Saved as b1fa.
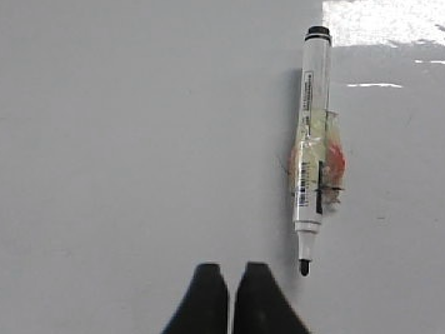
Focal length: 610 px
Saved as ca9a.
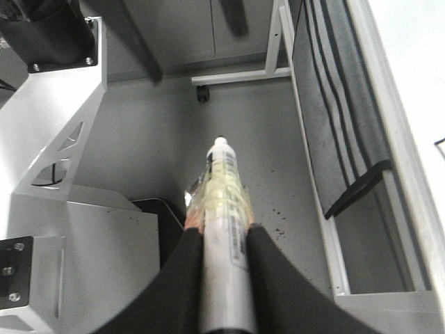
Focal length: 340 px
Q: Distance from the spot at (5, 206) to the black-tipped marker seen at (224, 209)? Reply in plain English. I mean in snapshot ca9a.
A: Measured in 3D, the distance from the black-tipped marker seen at (224, 209) to the spot at (5, 206) is 47.1 cm.
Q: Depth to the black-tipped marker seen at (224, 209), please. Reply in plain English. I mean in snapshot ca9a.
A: The depth of the black-tipped marker seen at (224, 209) is 11.8 cm.
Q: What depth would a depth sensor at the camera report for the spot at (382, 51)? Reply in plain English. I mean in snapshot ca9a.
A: The distance from the camera to the spot at (382, 51) is 33.2 cm.
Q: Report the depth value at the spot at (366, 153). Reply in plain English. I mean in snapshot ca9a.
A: Along the camera's viewing axis, the spot at (366, 153) is 44.1 cm out.
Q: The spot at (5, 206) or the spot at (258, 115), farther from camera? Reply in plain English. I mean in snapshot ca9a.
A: From the camera's viewpoint, the farther of the spot at (5, 206) and the spot at (258, 115) is the spot at (258, 115).
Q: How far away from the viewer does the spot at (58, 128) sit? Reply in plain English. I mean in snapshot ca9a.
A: By my estimate, the spot at (58, 128) is 46.8 cm from the camera.
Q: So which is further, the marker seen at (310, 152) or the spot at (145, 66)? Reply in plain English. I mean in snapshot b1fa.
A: Between the spot at (145, 66) and the marker seen at (310, 152), the one that lies farther from the camera is the spot at (145, 66).
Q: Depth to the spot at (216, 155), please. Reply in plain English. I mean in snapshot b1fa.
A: Seen from the camera, the spot at (216, 155) lies at a depth of 35.0 cm.
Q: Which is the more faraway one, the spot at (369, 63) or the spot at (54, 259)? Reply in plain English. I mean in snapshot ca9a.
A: Of the spot at (369, 63) and the spot at (54, 259), the more distant from the viewpoint is the spot at (54, 259).
